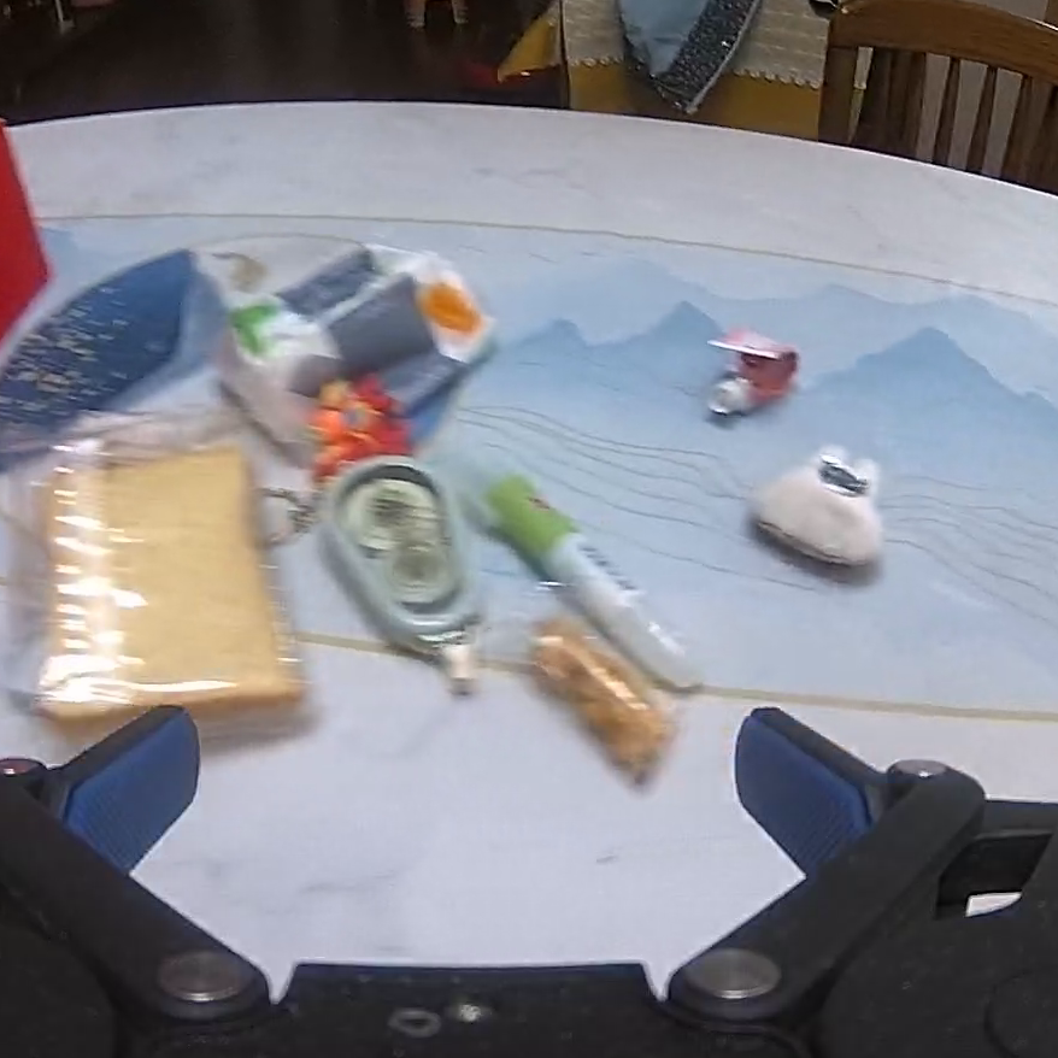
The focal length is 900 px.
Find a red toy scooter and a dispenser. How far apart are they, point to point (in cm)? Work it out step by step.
Red toy scooter: pixel (751, 378), depth ≈ 38.2 cm
Dispenser: pixel (401, 547), depth ≈ 31.7 cm
Offset across the image ≈ 16.4 cm
Depth offset = 38.2 - 31.7 = 6.5 cm
Total distance = √(offset across the image² + depth offset²) = √(16.4² + 6.5²) = 17.6 cm
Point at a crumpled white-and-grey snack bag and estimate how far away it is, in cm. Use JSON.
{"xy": [347, 336], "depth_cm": 36.9}
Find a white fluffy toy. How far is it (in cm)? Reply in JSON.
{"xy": [823, 505], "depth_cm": 31.2}
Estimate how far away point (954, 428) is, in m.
0.38
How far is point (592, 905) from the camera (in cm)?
24.1
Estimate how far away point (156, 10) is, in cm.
355.3
